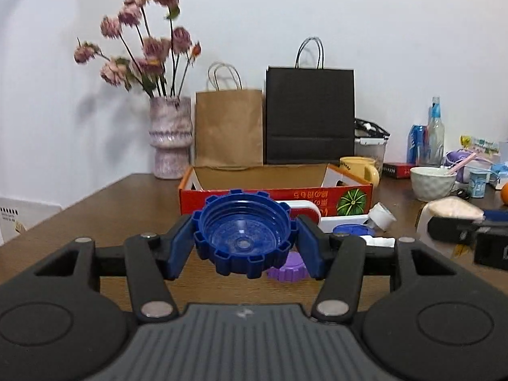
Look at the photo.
The black bag at pixel (308, 103) is placed, relative to the brown bag at pixel (228, 132), to the right in this shot.
Toward the blue cap at pixel (246, 234), the black bag at pixel (308, 103) must move in the image in this vertical direction: down.
Looking at the image, the blue cap at pixel (246, 234) is positioned relative to the brown bag at pixel (228, 132) in this vertical direction: down.
toward the blue cap at pixel (246, 234), the camera-relative depth direction for the black bag at pixel (308, 103): closer
the blue cap at pixel (246, 234) is the destination; in depth from the camera, the brown bag at pixel (228, 132) goes closer
